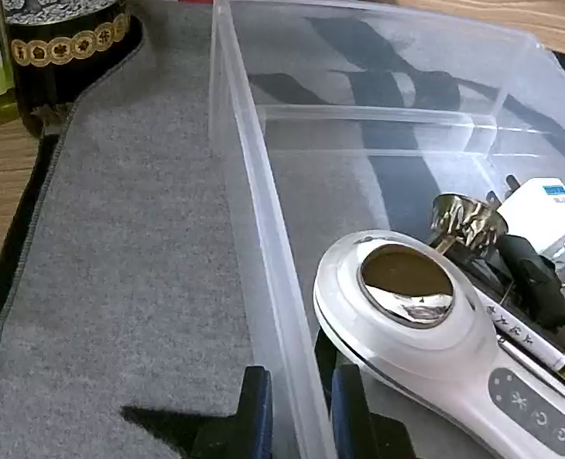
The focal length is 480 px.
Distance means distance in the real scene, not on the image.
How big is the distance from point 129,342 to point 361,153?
14.5cm

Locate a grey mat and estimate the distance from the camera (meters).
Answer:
[119, 241], 0.186 meters

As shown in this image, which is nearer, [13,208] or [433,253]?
[433,253]

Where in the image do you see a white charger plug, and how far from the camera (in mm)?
(549, 218), 172 mm

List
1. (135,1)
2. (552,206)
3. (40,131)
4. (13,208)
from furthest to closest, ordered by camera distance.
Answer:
(135,1), (40,131), (13,208), (552,206)

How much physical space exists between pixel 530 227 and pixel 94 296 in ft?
0.576

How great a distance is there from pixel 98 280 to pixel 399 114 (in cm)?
16.6

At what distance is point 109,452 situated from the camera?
13.1 cm

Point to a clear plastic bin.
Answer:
(498, 71)

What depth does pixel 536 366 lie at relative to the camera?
14.1cm

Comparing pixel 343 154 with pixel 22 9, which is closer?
pixel 22 9

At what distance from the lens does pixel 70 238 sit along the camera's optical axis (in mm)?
185

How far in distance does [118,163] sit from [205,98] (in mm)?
65

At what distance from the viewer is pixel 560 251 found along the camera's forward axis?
17.6 cm

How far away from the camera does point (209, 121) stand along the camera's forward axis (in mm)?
234

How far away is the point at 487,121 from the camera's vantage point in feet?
0.803

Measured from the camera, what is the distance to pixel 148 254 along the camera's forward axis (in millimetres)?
184

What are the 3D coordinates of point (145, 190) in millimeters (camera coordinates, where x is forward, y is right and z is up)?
(206, -61, 18)

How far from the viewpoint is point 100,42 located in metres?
0.209

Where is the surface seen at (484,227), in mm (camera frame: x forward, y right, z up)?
(175, 79, 2)
